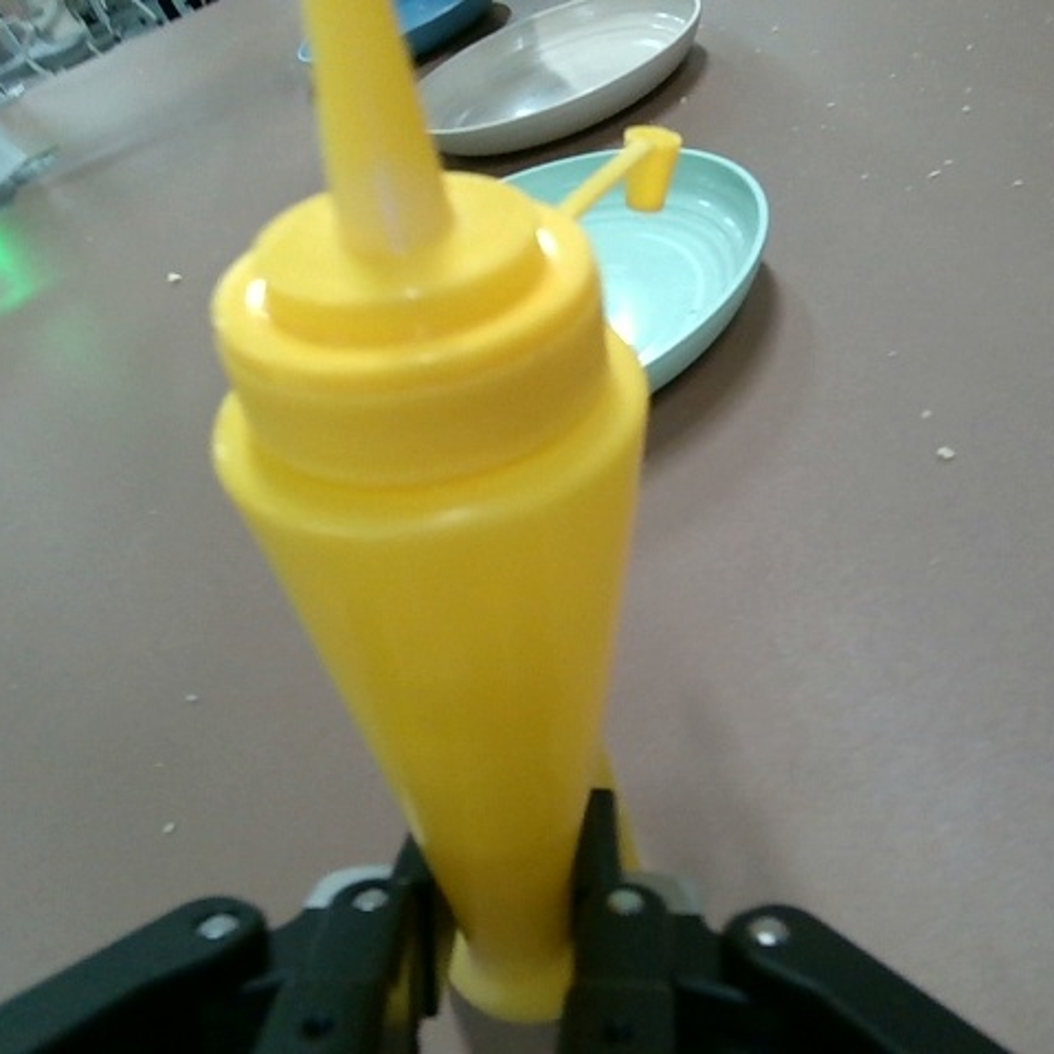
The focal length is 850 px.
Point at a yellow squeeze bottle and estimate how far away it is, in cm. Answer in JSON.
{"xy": [431, 422], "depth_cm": 7.2}
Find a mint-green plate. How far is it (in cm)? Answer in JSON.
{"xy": [679, 264], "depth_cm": 34.0}
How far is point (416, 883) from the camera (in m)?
0.126
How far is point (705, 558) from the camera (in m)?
0.241
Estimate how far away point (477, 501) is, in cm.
7.6
